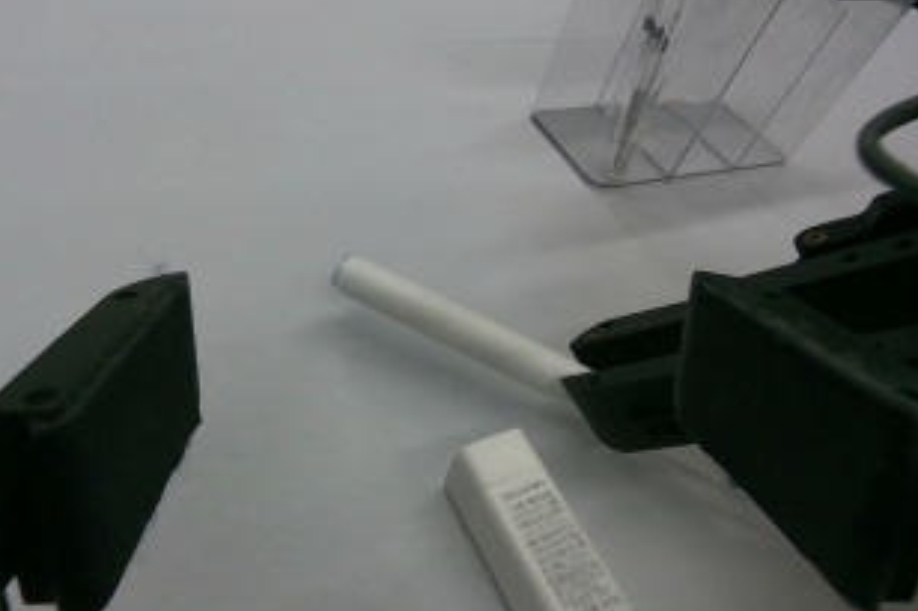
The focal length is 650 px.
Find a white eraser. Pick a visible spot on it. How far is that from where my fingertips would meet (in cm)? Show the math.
Where the fingertips would meet: at (446, 299), depth ≈ 11.2 cm
White eraser: at (552, 576), depth ≈ 13.8 cm
Ahead = object depth − fingertip depth = 13.8 − 11.2 = 2.6 cm
Right of the fingertips ≈ 2.5 cm
Down from the fingertips ≈ 6.1 cm
Distance = √(ahead² + right² + down²) = √(2.6² + 2.5² + 6.1²) = 7.1 cm
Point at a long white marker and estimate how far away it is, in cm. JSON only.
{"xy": [397, 299], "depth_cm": 18.9}
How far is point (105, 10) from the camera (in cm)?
31.0
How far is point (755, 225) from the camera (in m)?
0.28
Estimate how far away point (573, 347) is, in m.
0.19
